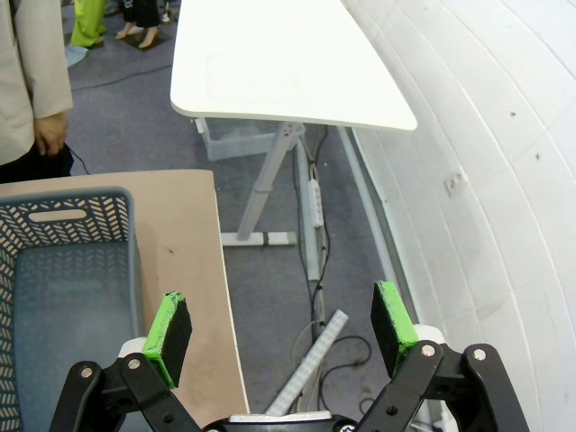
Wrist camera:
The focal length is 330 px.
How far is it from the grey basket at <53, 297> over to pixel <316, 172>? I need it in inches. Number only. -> 60.9
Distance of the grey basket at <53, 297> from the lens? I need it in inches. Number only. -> 14.1
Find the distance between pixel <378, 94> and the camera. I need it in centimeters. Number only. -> 78.9
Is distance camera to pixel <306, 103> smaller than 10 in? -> No.
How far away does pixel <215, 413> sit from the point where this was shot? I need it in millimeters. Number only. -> 355
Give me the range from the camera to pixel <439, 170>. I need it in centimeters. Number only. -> 131.6
